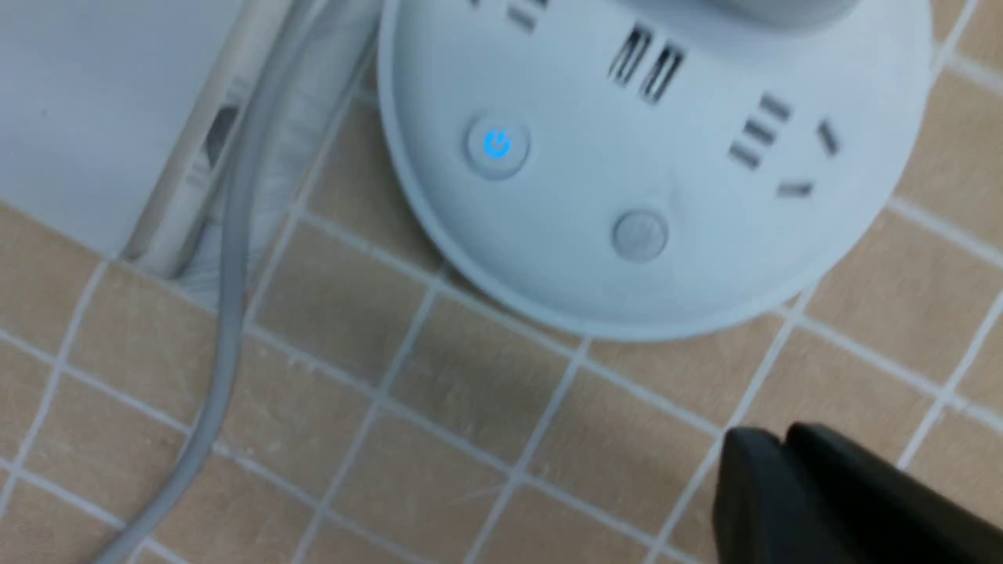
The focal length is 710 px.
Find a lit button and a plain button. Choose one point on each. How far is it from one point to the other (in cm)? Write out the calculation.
Lit button: pixel (497, 146), depth ≈ 17.5 cm
Plain button: pixel (641, 234), depth ≈ 17.6 cm
Offset in the image plane ≈ 4.2 cm
Depth offset = 17.6 - 17.5 = 0.1 cm
Distance = sqrt(offset in the image plane^2 + depth offset^2) = sqrt(4.2^2 + 0.1^2) = 4.2 cm
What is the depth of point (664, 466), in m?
0.213
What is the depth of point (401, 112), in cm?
18.1
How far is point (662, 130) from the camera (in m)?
0.173
